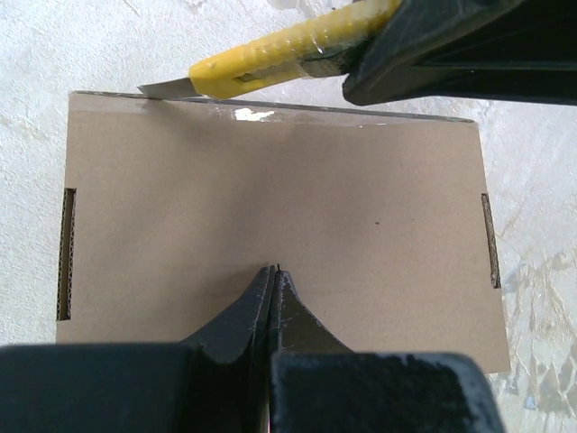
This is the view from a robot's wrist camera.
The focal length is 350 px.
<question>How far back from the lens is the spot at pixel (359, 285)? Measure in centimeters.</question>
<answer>The depth is 16.1 centimeters.</answer>
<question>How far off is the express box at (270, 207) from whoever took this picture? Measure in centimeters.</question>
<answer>I'd say 15.6 centimeters.</answer>
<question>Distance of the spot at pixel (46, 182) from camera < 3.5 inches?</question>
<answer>no</answer>
